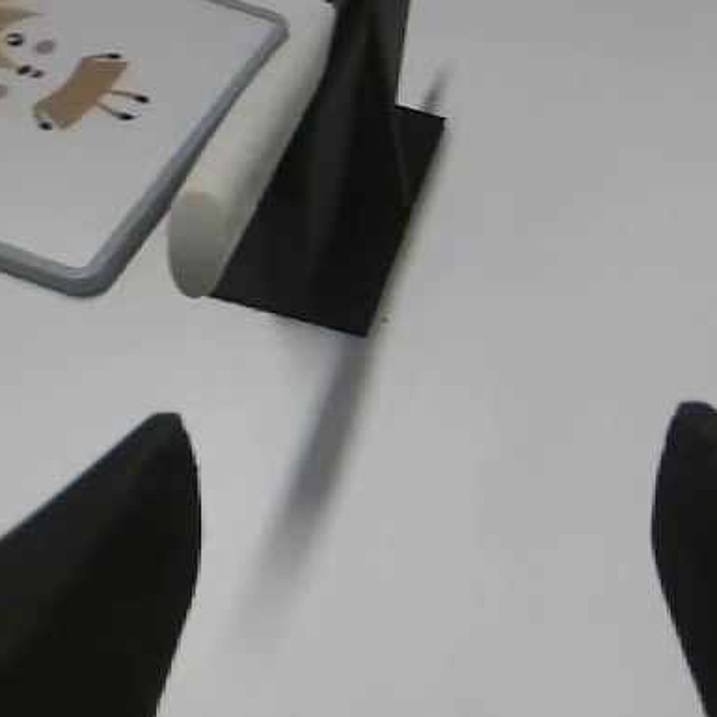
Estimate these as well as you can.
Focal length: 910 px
end effector advance needed to reach the handle at [226, 185] (meters)	0.154
end effector advance needed to reach the black stand at [313, 259] (meters)	0.264
the black stand at [313, 259] left-right relation to gripper	left
the handle at [226, 185] lateral position vs fingertips (meters; use signs: + is right)	-0.057
